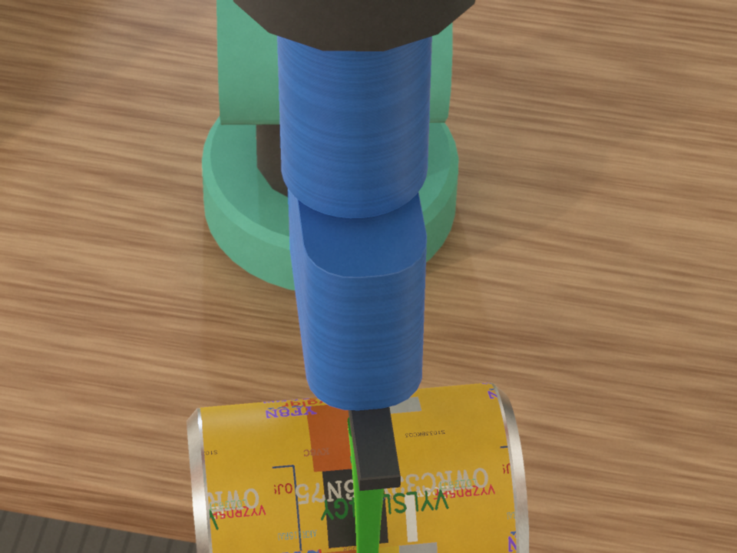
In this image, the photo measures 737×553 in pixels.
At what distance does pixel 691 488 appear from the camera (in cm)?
97.8

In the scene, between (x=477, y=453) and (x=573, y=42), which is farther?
(x=573, y=42)

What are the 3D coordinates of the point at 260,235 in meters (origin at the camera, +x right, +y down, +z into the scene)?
(-0.049, -0.018, 1.027)

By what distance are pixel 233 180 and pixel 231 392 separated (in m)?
0.102

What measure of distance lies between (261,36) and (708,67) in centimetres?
29.6

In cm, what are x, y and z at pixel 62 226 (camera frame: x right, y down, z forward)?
(-14.4, -2.4, 107.2)

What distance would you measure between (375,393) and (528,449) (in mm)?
323

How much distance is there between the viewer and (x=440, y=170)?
105.3 centimetres

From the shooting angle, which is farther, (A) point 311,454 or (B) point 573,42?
(B) point 573,42

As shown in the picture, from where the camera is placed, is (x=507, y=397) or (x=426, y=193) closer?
(x=507, y=397)

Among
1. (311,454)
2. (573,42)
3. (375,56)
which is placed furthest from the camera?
(573,42)

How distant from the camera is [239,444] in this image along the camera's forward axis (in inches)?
29.66

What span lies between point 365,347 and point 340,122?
73 millimetres

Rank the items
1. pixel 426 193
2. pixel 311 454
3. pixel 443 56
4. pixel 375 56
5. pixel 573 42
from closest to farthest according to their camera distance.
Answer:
pixel 375 56 → pixel 311 454 → pixel 443 56 → pixel 426 193 → pixel 573 42

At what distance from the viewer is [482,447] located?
754mm

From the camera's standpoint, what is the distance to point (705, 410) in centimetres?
100.6

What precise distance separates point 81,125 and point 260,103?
0.173 metres

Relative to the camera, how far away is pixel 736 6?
118.5 centimetres

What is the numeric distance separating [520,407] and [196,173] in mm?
206

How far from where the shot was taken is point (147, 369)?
1.015 metres

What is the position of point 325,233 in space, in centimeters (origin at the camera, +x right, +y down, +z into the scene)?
(-1.2, -1.2, 65.0)

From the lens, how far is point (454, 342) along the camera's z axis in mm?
1029

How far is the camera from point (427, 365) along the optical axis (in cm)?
102.0
